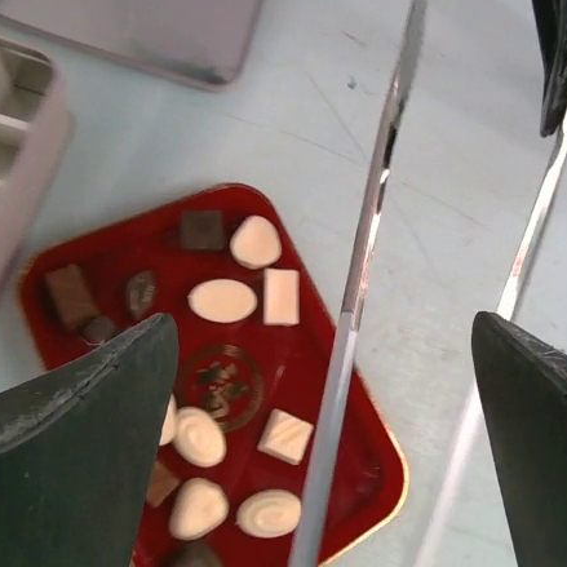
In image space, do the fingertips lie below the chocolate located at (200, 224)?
Yes.
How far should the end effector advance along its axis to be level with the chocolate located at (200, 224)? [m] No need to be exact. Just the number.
0.17
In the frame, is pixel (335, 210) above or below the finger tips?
Above.
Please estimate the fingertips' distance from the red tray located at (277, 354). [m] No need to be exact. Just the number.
0.23
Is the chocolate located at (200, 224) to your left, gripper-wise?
Yes.
